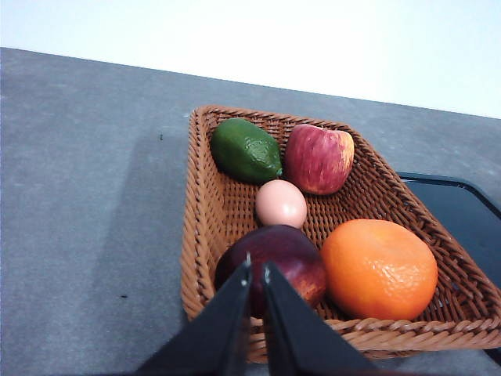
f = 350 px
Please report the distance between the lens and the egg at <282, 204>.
29.1 centimetres
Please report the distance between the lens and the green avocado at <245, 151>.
35.0 centimetres
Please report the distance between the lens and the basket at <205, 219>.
23.2 centimetres
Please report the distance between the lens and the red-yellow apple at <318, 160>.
34.3 centimetres
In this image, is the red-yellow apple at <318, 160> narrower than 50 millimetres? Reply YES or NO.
NO
